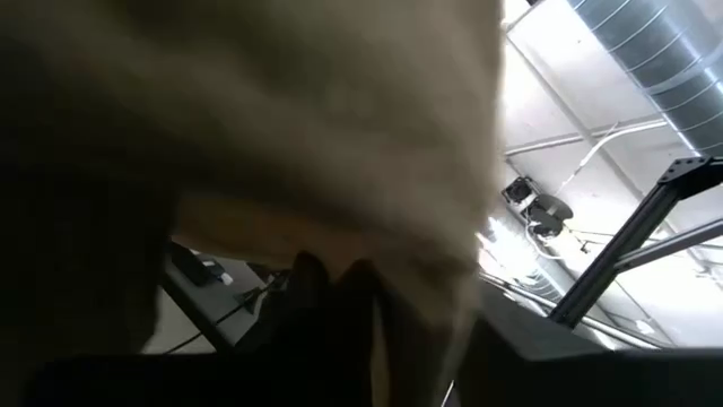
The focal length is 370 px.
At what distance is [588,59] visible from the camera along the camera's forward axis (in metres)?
2.411

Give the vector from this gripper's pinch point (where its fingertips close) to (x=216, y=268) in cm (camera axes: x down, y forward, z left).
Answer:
(16.8, 100.8, 46.4)

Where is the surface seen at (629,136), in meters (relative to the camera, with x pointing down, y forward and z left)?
(-0.513, 2.615, -1.918)

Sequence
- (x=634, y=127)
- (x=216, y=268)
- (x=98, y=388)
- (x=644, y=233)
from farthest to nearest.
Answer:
(x=634, y=127)
(x=216, y=268)
(x=644, y=233)
(x=98, y=388)

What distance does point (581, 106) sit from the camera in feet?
9.091

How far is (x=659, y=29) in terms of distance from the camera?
1470 mm

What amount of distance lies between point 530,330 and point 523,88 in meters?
3.453

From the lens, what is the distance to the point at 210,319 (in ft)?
3.098

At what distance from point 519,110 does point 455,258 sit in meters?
3.629

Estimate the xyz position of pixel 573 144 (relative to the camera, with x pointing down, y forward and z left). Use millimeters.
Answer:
(-539, 3102, -1784)

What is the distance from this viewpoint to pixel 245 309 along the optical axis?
3.607 feet

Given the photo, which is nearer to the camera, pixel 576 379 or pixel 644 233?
pixel 576 379

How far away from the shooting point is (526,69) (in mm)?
2891

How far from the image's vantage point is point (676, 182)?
0.642 m

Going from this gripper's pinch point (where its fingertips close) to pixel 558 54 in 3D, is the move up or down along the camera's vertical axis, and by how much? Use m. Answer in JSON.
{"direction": "up", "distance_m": 1.098}

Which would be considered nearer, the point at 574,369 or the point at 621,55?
the point at 574,369

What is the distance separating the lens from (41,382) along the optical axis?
1.44 inches

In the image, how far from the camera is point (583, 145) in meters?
3.015

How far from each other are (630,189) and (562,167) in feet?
2.095

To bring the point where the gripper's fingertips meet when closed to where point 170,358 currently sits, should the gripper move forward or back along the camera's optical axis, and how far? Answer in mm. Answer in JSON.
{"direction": "back", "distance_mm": 74}

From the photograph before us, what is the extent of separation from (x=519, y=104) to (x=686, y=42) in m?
1.803

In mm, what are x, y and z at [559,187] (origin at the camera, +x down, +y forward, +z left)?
(-200, 3604, -1935)

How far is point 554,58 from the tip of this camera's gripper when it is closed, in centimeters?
306.5

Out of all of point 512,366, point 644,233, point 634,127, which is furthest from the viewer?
point 634,127

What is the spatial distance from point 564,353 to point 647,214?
750 mm

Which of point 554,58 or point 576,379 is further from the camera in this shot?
point 554,58

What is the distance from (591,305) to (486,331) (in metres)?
0.674
